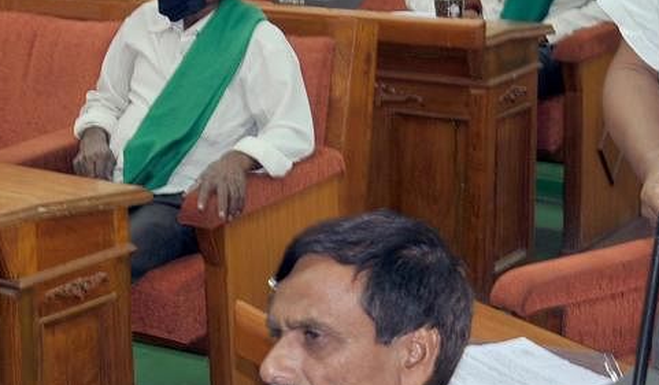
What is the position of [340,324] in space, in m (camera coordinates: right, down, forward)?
(0.01, 0.12, 1.44)

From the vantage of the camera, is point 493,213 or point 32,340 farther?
point 493,213

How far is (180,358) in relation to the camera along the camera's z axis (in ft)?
12.4

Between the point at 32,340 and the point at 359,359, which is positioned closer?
the point at 359,359

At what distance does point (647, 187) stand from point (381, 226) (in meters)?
0.33

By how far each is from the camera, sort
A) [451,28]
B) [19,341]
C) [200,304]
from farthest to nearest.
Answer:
1. [451,28]
2. [200,304]
3. [19,341]

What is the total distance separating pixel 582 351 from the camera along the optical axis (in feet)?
6.42

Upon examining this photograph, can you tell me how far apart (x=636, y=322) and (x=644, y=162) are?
77cm

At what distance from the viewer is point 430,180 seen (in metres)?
3.90

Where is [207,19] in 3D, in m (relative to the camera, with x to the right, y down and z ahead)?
(-0.25, -0.36, 3.31)

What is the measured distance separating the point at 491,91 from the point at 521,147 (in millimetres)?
243

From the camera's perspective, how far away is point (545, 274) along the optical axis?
95.0 inches

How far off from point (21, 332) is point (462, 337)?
3.96ft

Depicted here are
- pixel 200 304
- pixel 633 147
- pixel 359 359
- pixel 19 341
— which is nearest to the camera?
pixel 359 359

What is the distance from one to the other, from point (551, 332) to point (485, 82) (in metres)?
1.60

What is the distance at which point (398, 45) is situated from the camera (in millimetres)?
3865

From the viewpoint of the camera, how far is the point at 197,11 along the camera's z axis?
3331 millimetres

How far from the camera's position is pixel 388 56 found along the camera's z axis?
3901 millimetres

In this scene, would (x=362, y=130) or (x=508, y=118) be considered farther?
(x=508, y=118)

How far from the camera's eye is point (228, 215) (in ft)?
9.51

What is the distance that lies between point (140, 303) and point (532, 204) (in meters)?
1.34

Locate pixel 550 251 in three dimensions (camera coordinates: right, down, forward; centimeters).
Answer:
(60, 16, 441)

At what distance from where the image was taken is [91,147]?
3212 millimetres
